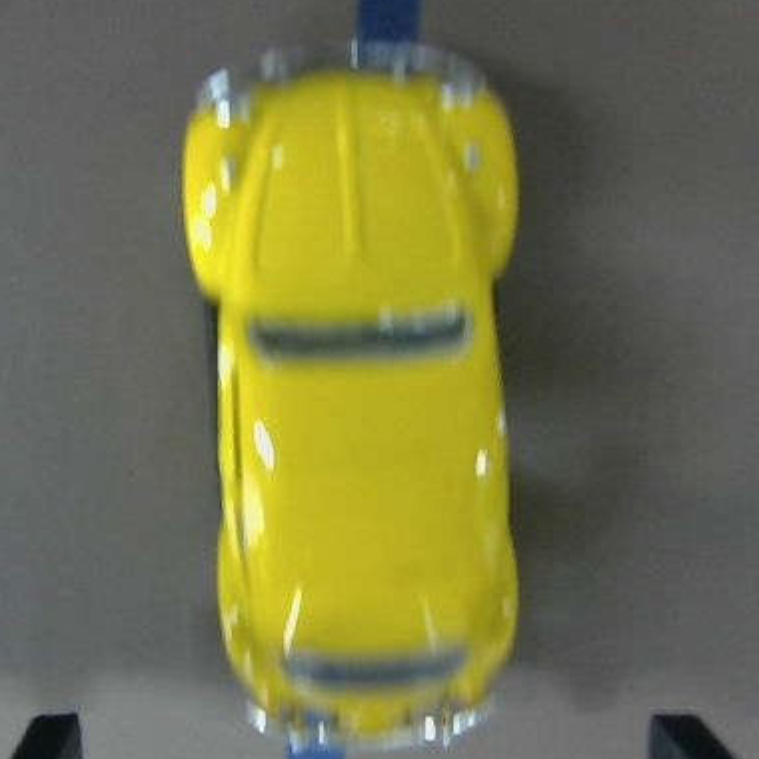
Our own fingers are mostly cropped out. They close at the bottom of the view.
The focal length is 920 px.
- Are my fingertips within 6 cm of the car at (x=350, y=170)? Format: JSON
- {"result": false}
